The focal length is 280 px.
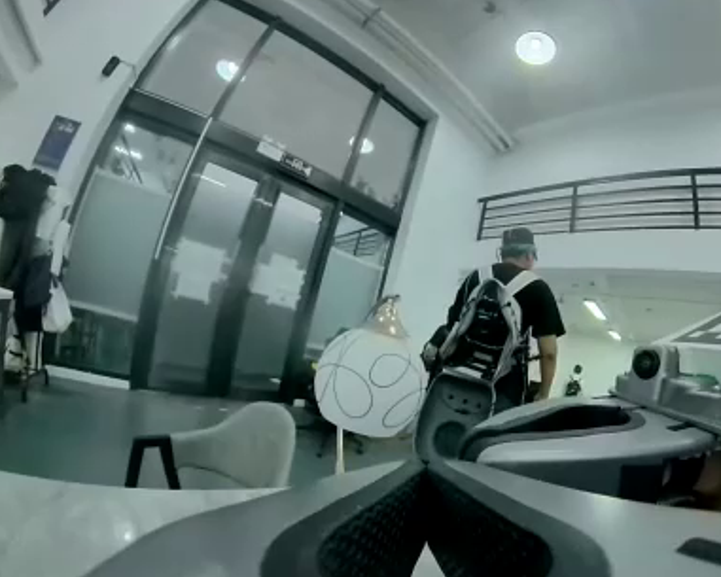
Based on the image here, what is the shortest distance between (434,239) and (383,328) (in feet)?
12.108

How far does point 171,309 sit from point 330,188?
211.7 cm

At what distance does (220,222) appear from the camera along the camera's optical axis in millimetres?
2849

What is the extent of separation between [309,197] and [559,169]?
335.9cm

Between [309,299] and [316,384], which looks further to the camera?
[309,299]

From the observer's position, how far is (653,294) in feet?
7.878

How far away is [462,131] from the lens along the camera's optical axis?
4115mm

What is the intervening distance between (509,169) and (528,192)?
70.3cm

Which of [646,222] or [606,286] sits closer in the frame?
[646,222]

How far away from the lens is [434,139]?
150.40 inches

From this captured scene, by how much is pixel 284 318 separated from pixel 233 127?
6.893 feet

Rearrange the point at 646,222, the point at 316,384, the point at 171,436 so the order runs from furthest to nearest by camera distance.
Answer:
1. the point at 646,222
2. the point at 171,436
3. the point at 316,384

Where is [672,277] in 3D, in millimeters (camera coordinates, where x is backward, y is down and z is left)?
(-1886, -226, -3124)

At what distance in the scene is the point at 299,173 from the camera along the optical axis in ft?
10.413

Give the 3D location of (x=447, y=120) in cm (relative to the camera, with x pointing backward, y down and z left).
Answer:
(-395.3, -259.6, -121.6)

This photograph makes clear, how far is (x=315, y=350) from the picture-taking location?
10.806 ft

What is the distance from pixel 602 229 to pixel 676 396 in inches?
144.72

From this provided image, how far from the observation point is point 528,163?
3.786m

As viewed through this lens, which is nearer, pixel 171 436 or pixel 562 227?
pixel 171 436

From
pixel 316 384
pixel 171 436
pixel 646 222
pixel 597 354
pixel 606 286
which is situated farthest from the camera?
pixel 597 354

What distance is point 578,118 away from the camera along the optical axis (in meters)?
3.247

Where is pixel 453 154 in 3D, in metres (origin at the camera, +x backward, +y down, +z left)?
(-4.008, -2.058, -1.318)

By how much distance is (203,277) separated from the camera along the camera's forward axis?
109.14 inches
